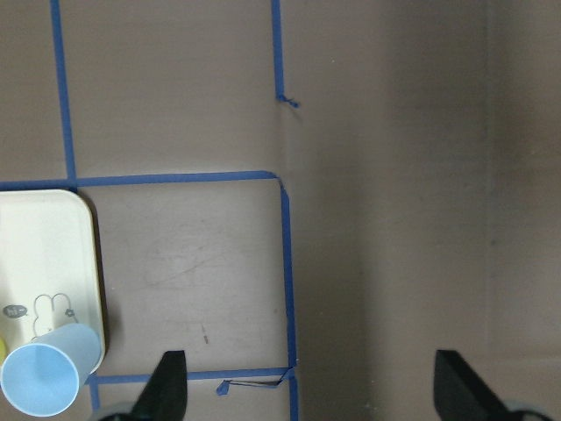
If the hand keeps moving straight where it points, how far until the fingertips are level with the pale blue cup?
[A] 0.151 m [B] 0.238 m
B
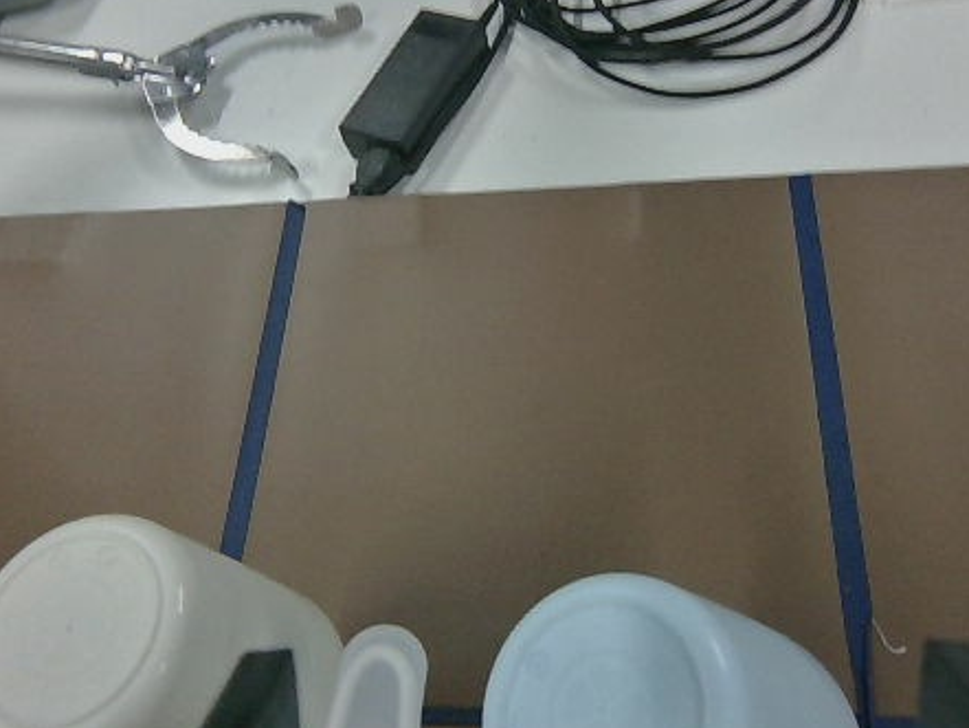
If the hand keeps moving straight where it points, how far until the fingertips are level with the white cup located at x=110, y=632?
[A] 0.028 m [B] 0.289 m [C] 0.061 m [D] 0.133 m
C
